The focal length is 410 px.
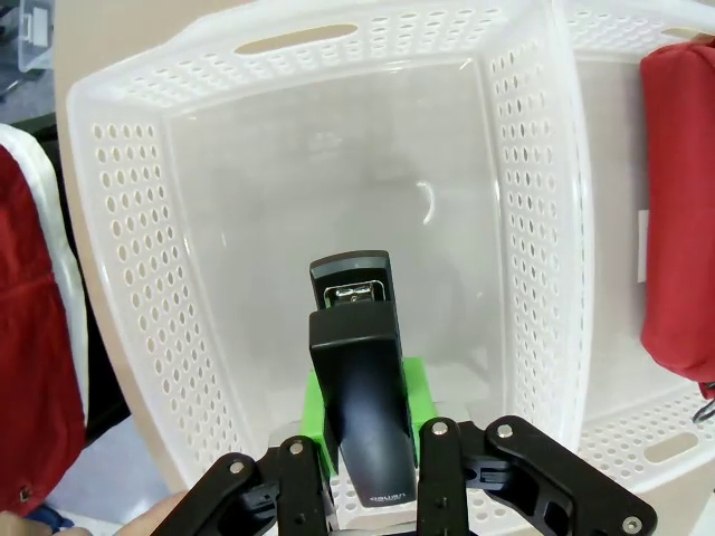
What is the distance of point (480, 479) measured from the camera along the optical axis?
0.10 meters

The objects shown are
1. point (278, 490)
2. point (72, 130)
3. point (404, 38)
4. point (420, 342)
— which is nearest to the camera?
point (278, 490)

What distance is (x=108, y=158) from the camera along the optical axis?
0.16 metres

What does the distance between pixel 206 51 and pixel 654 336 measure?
29.9cm

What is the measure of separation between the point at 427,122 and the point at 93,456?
1.93 meters

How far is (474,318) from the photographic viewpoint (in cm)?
24.1

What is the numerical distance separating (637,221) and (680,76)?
0.10 m

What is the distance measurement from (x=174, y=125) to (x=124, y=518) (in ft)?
7.05

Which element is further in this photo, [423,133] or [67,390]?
[67,390]

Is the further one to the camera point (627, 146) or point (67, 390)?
point (67, 390)

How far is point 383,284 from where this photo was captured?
0.478 ft

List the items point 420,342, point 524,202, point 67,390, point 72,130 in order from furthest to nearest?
point 67,390
point 420,342
point 524,202
point 72,130

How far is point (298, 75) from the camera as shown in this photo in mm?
198

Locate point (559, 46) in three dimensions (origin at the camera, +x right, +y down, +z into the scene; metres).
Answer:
(0.079, -0.090, 0.129)

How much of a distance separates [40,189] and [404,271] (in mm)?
325

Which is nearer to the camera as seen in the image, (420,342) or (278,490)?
(278,490)

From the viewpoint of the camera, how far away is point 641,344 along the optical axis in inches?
9.37

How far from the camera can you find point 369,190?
220 mm

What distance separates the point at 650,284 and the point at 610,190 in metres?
0.07

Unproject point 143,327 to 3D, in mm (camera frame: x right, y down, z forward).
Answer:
(-107, 27, 181)

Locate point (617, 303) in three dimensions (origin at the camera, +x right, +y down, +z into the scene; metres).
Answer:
(0.175, 0.020, 0.237)

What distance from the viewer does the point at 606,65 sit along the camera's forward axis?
0.19m

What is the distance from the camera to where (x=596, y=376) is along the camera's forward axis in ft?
0.83
